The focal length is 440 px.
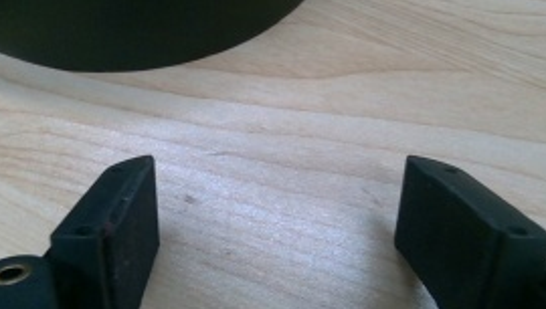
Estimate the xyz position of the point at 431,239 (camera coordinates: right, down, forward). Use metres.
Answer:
(0.029, 0.016, 0.083)

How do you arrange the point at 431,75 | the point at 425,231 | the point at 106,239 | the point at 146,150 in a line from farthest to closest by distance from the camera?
the point at 431,75 → the point at 146,150 → the point at 425,231 → the point at 106,239

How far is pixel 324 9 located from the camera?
0.150 m

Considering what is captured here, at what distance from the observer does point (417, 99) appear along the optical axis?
13.2cm

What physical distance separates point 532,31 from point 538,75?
19mm

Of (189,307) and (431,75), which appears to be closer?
(189,307)

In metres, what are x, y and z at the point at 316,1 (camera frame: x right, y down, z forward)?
(0.014, -0.052, 0.152)

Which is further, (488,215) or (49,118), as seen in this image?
(49,118)

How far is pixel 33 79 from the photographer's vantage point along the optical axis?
0.127 meters

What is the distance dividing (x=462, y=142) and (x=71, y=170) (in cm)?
10.6

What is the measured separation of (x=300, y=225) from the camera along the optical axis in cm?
10.9

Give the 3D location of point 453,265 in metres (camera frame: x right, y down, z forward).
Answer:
(0.031, 0.019, 0.077)

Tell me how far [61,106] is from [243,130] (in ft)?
0.174

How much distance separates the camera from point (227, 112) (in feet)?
0.411

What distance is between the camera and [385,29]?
146 millimetres

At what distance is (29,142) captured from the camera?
116mm

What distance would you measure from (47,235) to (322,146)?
74 millimetres

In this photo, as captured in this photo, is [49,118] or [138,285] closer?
[138,285]

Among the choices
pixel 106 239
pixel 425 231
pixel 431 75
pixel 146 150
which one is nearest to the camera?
pixel 106 239

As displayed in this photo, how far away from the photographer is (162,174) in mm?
113

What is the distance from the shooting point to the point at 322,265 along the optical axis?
0.340ft

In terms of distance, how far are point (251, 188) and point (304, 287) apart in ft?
0.093

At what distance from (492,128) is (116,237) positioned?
108 mm
